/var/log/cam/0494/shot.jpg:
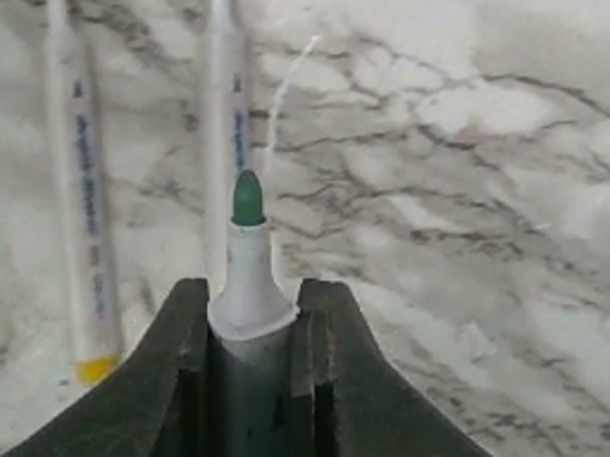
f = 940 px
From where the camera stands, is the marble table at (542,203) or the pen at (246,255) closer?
The pen.
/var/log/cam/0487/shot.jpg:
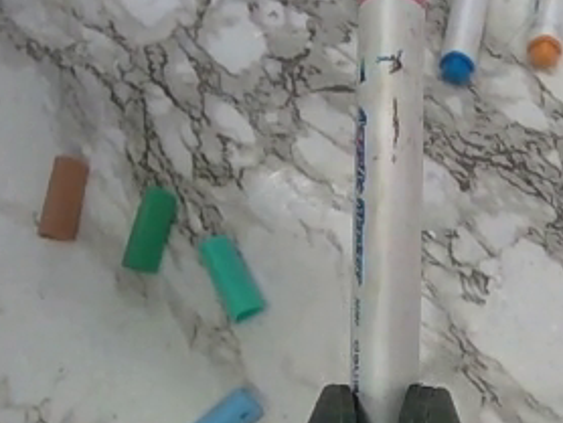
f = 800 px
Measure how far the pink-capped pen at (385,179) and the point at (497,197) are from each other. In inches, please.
About 5.8 inches.
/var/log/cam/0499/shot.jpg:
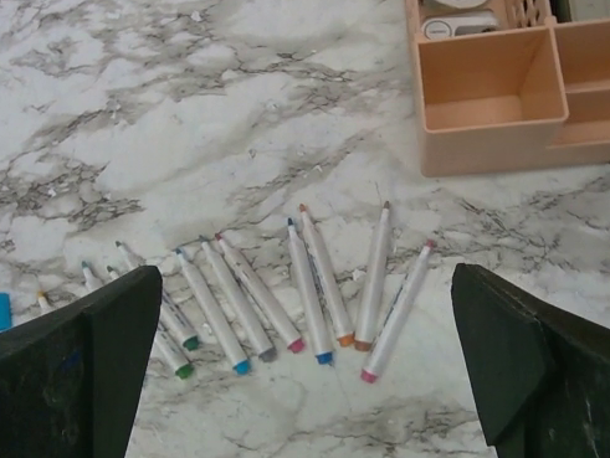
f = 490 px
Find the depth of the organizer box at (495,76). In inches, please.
About 13.3 inches.
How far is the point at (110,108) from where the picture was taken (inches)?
About 17.6 inches.
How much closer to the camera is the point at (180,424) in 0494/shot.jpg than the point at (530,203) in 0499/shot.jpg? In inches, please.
10.3 inches.
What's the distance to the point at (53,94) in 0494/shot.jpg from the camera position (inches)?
About 9.7 inches.
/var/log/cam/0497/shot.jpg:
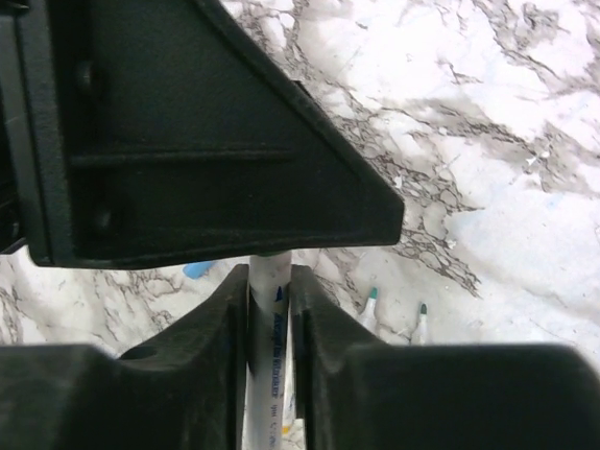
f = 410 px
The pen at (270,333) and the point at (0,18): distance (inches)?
About 3.8 inches.
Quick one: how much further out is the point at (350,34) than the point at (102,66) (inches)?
About 9.2 inches.
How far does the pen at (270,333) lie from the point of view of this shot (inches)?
About 4.8 inches.
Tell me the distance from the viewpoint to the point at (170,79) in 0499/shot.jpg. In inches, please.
About 17.3 inches.
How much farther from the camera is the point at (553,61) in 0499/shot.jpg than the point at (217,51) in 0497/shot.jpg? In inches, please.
7.7 inches.
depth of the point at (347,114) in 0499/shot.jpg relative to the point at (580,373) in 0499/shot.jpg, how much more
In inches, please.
About 12.7 inches.
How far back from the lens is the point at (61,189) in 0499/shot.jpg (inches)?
About 17.3 inches.
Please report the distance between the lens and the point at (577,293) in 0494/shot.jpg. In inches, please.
About 9.8 inches.
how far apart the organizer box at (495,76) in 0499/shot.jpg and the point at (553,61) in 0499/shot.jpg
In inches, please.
About 2.3 inches.
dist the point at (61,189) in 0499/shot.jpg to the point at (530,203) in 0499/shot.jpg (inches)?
About 15.4 inches.
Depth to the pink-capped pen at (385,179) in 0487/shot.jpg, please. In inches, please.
About 5.7 inches.
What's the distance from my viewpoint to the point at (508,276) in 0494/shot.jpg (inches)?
About 9.9 inches.
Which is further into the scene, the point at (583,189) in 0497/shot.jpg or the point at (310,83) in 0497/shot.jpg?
The point at (310,83) in 0497/shot.jpg.
